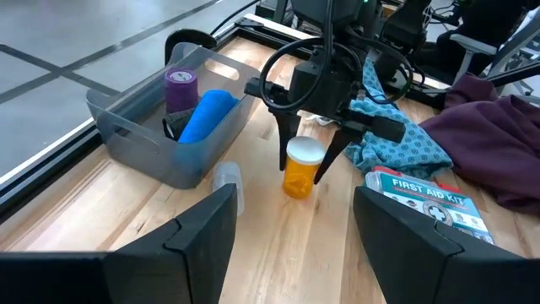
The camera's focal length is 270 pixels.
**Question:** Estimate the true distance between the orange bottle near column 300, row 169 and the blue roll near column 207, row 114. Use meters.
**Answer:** ~0.127 meters

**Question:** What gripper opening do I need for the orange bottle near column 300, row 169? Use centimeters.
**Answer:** ~3.8 centimeters

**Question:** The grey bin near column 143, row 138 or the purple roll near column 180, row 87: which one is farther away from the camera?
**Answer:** the purple roll

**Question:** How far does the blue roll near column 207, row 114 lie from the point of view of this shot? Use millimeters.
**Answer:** ~323 millimeters

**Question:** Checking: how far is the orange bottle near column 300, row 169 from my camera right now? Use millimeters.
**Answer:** ~316 millimeters

